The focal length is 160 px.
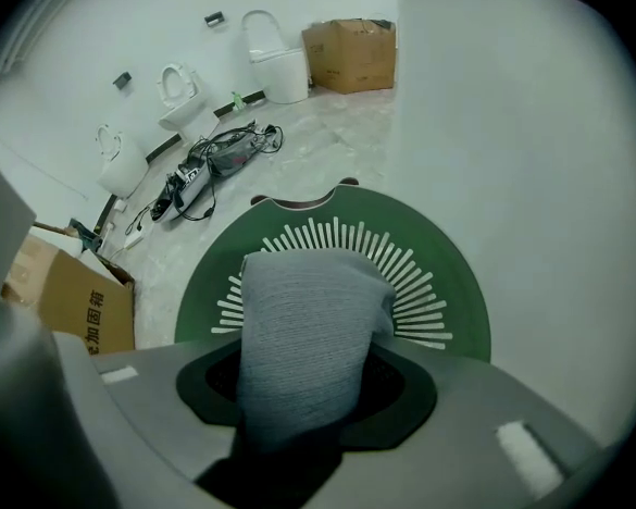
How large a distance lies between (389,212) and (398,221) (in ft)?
0.040

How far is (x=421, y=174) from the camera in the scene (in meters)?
0.282

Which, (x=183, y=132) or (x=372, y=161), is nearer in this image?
(x=372, y=161)

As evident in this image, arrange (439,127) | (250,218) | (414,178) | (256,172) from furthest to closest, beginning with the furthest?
(256,172) > (414,178) > (439,127) > (250,218)

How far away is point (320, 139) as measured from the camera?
2.480 ft

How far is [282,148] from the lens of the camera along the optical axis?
0.769 m

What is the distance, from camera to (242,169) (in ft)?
2.427

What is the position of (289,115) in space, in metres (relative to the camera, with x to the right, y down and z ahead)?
(-0.195, -1.017, 0.973)

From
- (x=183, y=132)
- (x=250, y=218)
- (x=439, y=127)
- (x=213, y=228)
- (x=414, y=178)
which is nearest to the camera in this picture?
(x=250, y=218)

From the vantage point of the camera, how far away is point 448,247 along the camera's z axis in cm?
13.9

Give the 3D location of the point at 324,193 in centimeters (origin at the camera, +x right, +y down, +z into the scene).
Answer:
(2.6, -22.9, 58.9)

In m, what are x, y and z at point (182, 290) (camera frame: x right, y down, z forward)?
(-0.510, 0.143, 0.502)

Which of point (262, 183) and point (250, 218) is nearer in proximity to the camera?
point (250, 218)

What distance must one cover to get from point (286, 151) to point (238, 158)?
247 mm

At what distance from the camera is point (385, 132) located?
2.384 ft

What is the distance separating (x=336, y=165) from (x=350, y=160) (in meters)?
0.071

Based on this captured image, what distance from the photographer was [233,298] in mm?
209

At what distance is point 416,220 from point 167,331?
77.9 centimetres

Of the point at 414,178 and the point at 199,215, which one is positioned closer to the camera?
the point at 414,178

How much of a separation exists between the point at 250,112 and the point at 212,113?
438 millimetres

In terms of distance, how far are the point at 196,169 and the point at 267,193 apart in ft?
1.311

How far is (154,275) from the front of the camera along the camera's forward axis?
55.2 centimetres

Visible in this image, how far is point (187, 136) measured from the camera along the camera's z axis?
2.969ft
